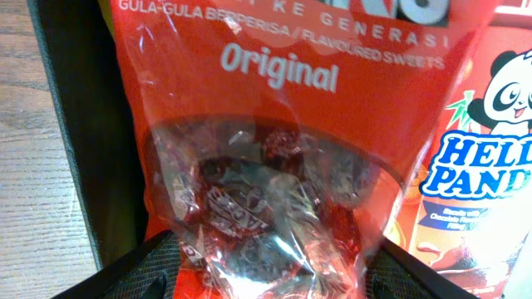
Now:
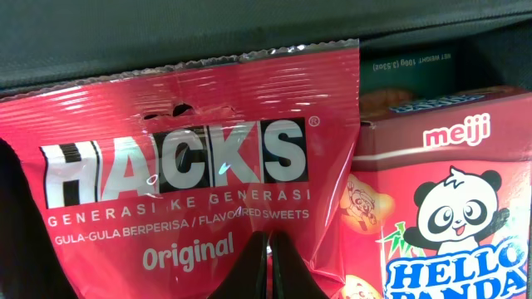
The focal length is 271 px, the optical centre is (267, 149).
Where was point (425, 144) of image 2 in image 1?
[523, 5]
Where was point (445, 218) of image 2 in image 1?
[511, 95]
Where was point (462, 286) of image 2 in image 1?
[499, 172]
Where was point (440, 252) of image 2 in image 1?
[493, 132]
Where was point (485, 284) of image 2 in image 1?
[519, 174]
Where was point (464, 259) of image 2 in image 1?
[511, 144]
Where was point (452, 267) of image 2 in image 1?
[498, 151]
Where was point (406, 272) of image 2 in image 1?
[457, 146]
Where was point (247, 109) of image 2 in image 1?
out of view
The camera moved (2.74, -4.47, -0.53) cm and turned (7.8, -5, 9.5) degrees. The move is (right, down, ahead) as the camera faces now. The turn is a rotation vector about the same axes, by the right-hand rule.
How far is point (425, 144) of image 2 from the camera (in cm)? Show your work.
In image 1: (523, 5)
Lens distortion: small
Corrected for the turn = (523, 5) rotated by (-7.8, 5, -9.5) degrees = (524, -2)
Disparity in y = -2 - 144 = -146 px
Pixels from centre = -2 - 149 = -151 px
Depth = (focal length · move down - pixels from centre · move ahead) / disparity = (271 · (-4.47) - (-151) · (-0.53)) / (-146) = (-1211.37 - 80.03) / (-146) = -1291.4 / (-146) = 8.8 cm
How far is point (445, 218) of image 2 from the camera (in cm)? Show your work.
In image 1: (511, 95)
Lens distortion: small
Corrected for the turn = (511, 95) rotated by (-7.8, 5, -9.5) degrees = (539, 86)
Disparity in y = 86 - 218 = -132 px
Pixels from centre = 86 - 149 = -63 px
Depth = (focal length · move down - pixels from centre · move ahead) / disparity = (271 · (-4.47) - (-63) · (-0.53)) / (-132) = (-1211.37 - 33.39) / (-132) = -1244.76 / (-132) = 9.4 cm
